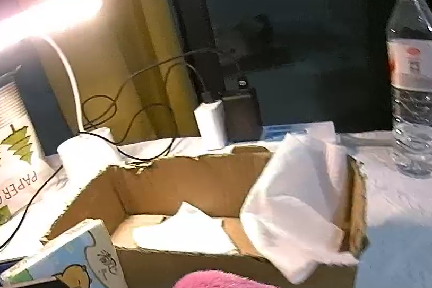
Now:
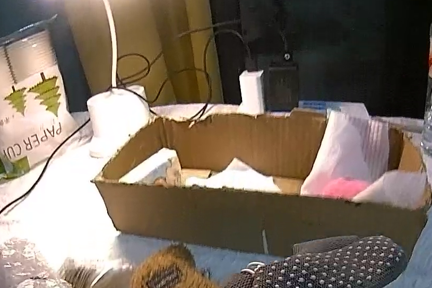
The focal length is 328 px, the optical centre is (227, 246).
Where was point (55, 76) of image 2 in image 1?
[26, 125]
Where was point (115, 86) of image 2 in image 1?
[83, 131]
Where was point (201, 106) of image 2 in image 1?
[168, 142]
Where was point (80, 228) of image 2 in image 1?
hidden
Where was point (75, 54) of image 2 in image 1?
[51, 97]
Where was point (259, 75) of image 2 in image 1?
[215, 106]
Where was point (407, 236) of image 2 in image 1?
out of view
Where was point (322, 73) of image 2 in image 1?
[305, 88]
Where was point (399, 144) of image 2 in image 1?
[349, 172]
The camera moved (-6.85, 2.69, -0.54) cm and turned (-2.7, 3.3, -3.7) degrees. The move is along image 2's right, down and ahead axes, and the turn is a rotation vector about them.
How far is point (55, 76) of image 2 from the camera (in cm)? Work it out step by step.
In image 1: (26, 125)
Lens distortion: too large to triangulate
Depth ≈ 39.5 cm
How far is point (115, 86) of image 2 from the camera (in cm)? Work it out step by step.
In image 1: (83, 131)
Lens distortion: too large to triangulate
Depth ≈ 43.8 cm
